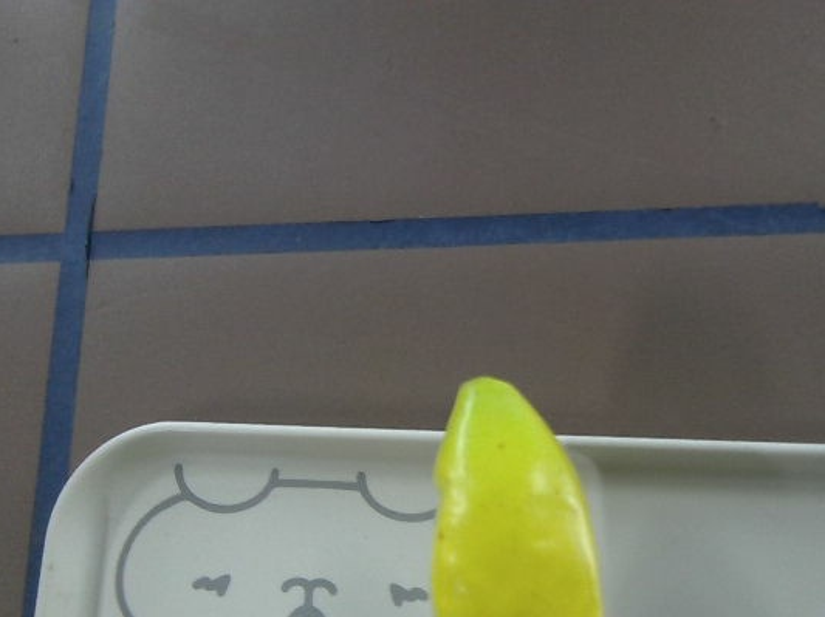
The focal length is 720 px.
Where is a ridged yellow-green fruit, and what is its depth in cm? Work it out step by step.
Position in the image: (517, 594)
Edge pixels: (433, 574), (594, 554)
Size in pixels = √((594 − 433)² + (574 − 554)²) = 162 px
Physical size ≈ 3.2 cm
Depth = focal length × physical size ÷ size in pixels = 720 × 3.2 ÷ 162 = 14.2 cm
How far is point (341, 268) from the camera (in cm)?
22.5
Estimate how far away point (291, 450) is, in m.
0.210
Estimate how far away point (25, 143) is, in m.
0.245
